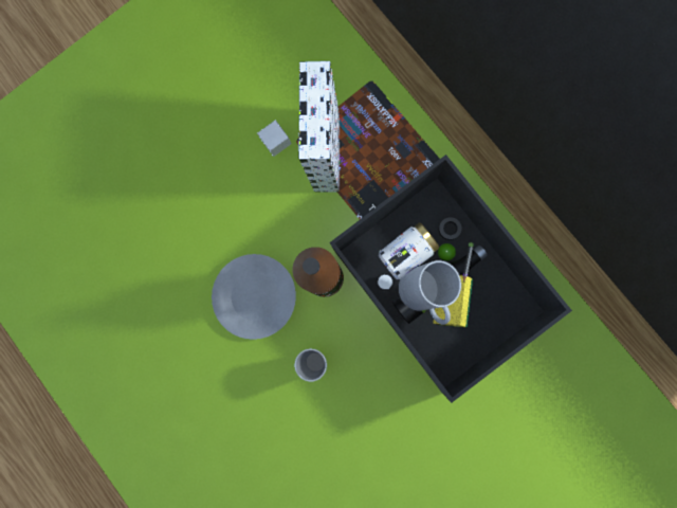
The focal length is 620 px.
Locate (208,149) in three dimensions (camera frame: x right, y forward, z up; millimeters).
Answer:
(-309, 1486, 248)

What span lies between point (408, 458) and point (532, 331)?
396mm

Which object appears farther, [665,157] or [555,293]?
[665,157]

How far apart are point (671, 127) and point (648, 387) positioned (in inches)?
22.03

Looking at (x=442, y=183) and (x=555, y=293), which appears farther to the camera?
(x=442, y=183)

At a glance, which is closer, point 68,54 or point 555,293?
point 555,293

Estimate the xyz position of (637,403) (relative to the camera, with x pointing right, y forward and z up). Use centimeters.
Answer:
(65.4, 136.5, -32.8)

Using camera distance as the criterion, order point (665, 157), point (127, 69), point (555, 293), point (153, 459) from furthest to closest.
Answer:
point (127, 69)
point (153, 459)
point (665, 157)
point (555, 293)

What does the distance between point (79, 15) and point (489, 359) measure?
1.938m

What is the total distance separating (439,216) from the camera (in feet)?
4.699

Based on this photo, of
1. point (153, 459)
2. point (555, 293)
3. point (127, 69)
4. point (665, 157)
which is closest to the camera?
point (555, 293)

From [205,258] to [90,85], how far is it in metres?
0.519

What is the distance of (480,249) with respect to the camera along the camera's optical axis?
1.375 metres

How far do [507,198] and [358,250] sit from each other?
2.913 feet

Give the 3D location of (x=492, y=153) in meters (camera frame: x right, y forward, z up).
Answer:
(0.529, 2.144, 0.344)

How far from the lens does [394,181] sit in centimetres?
145.1

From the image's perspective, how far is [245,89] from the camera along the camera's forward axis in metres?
1.497

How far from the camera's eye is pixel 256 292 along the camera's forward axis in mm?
1437

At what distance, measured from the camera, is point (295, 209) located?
145.7 centimetres

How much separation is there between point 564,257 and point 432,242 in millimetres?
1009

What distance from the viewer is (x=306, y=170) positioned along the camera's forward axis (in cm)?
125.4

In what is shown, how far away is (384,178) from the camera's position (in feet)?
4.766

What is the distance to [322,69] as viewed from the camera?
46.41 inches
